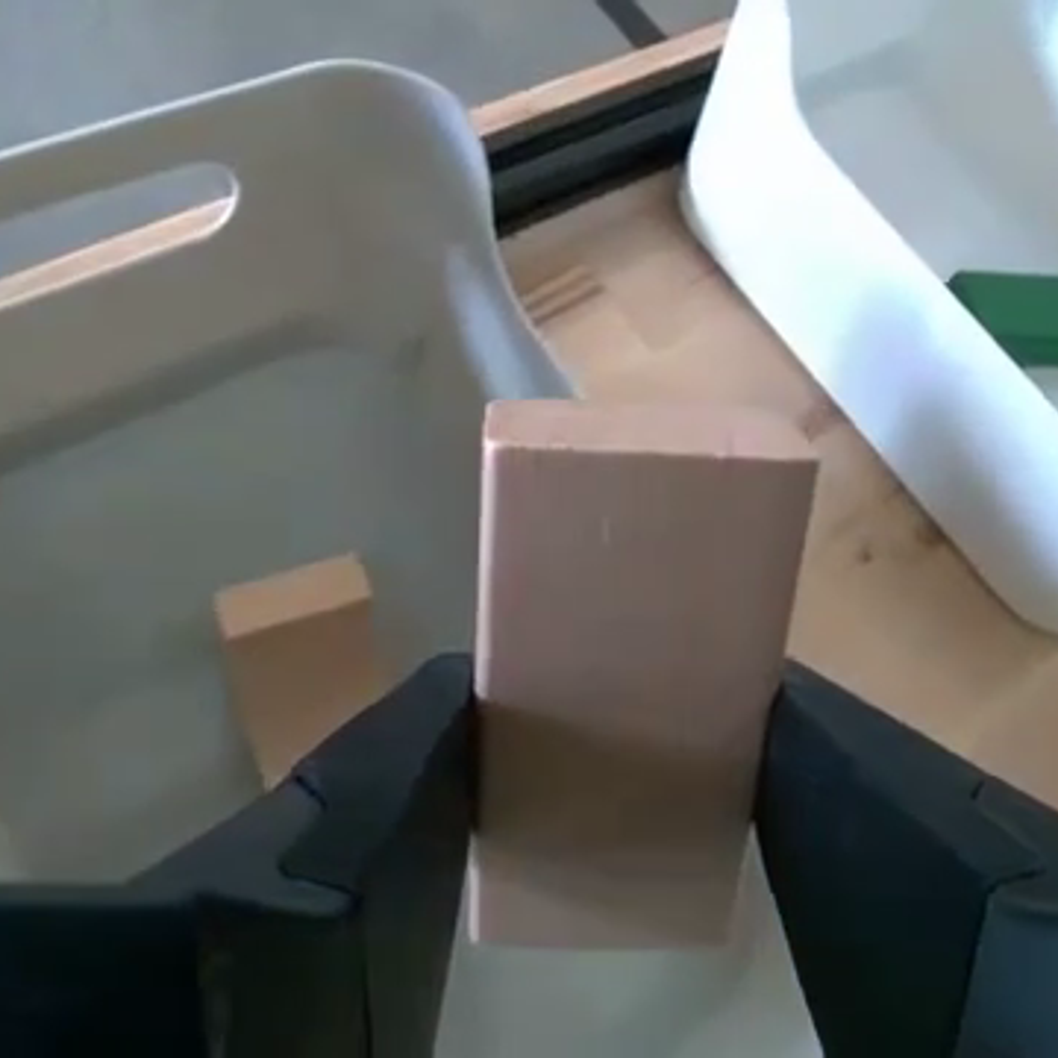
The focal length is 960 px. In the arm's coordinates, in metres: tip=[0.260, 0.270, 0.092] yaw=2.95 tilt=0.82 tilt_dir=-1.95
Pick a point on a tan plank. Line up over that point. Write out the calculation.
Tan plank: at (633, 662)
Spot straight below the gripper: (620, 704)
Offset right in the image: about -0.005 m
Offset up in the image: about -0.002 m
Image right, in the arm's axes = (cos(yaw), sin(yaw)) = (cos(2.95), sin(2.95)) = (-0.982, 0.190)
Image up, in the arm's axes = (-sin(yaw), cos(yaw)) = (-0.190, -0.982)
Move = offset right * image right + offset up * image up = -0.005 * (-0.982, 0.190) + (-0.002) * (-0.190, -0.982) = (0.005, 0.001) m
New position = tip + move = (0.260, 0.270) + (0.005, 0.001) = (0.265, 0.271) m
Length of the move = sqrt(0.005^2 + 0.001^2) = 0.005 m
Already lined up (within 0.02 m)? 0.005 < 0.02, so yes
